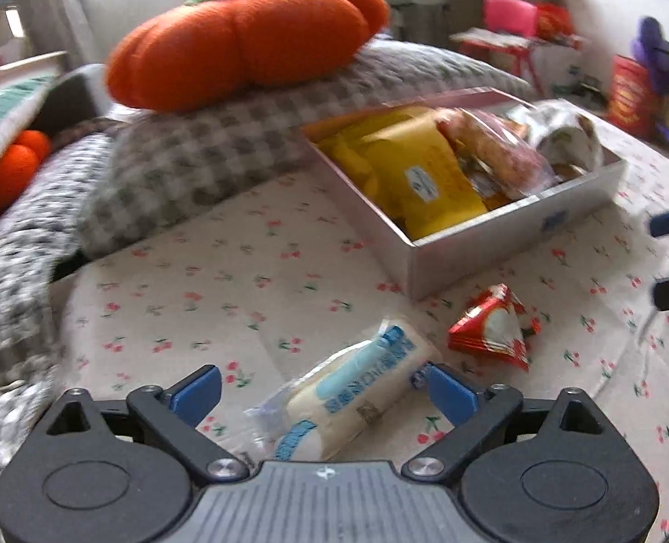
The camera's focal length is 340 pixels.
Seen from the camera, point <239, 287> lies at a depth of 236 mm.
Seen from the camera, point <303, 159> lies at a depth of 329 mm.
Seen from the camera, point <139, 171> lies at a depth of 274 mm.
